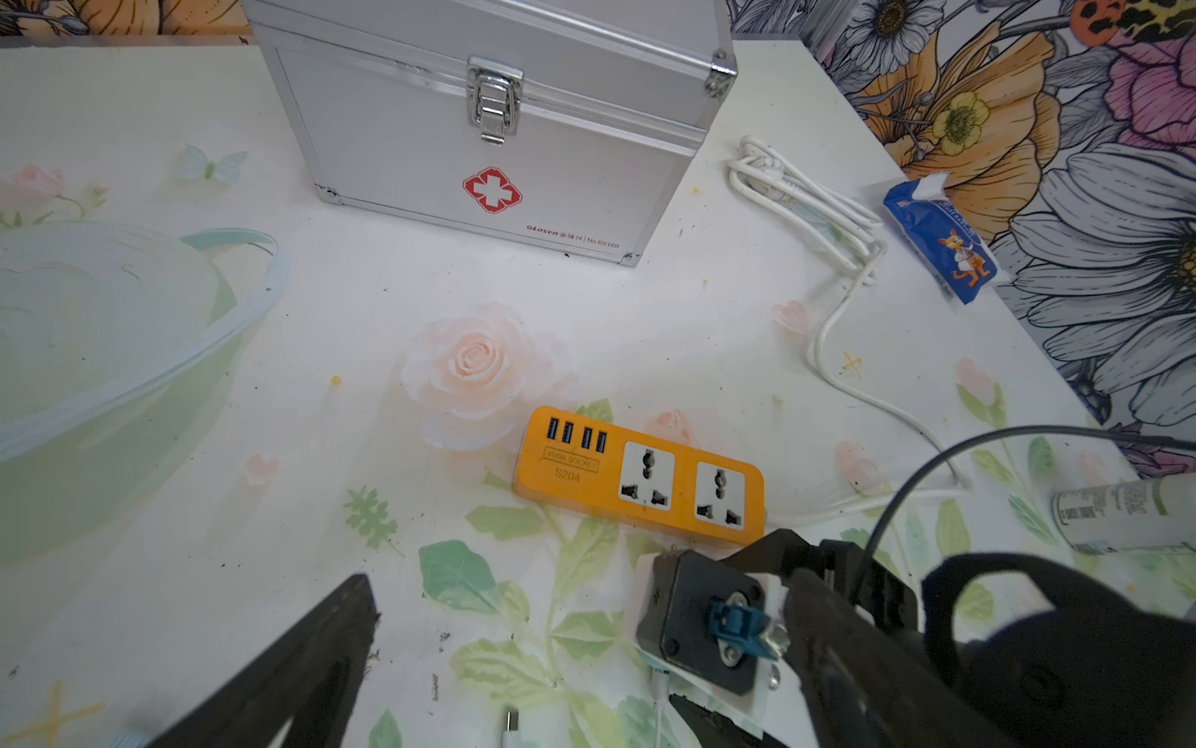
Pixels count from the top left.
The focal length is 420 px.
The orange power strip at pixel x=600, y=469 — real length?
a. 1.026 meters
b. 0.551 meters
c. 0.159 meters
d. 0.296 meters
c. 0.159 meters

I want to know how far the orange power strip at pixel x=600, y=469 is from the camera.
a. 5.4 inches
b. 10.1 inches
b. 10.1 inches

